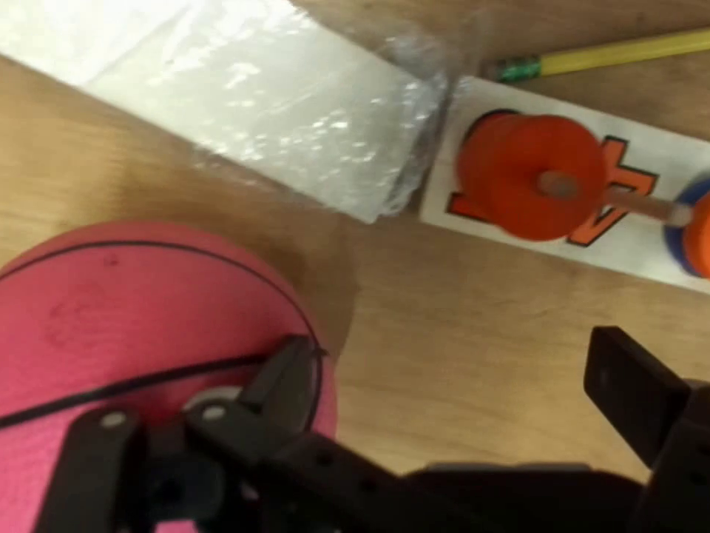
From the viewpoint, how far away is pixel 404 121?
19.0 cm

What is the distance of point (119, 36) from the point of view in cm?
15.9

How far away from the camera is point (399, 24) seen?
0.195 m

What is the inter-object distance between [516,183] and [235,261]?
0.085 m

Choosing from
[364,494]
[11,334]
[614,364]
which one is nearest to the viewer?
[364,494]

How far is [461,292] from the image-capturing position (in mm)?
221

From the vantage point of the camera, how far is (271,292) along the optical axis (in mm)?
153

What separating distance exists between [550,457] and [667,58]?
170 millimetres

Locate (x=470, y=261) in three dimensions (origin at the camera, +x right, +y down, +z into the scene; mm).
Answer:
(46, -2, 218)

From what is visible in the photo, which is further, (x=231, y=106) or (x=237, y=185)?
(x=237, y=185)

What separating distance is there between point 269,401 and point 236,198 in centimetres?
10.9

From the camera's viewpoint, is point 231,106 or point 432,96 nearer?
point 231,106

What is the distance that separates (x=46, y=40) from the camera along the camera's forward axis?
0.521 ft

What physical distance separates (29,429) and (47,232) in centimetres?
11.4

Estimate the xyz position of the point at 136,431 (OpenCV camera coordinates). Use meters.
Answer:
(-0.041, 0.031, 0.101)

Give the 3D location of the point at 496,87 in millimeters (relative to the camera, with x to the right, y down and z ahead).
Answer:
(51, -64, 196)

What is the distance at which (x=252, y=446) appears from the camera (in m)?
0.100

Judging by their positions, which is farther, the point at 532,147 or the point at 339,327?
the point at 339,327

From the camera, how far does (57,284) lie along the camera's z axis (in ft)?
0.431

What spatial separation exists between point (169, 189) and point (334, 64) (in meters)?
0.080

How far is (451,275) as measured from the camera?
0.219 meters

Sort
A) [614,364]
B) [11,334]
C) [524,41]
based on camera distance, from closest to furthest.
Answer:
[11,334] < [614,364] < [524,41]

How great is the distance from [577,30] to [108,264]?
0.173 m
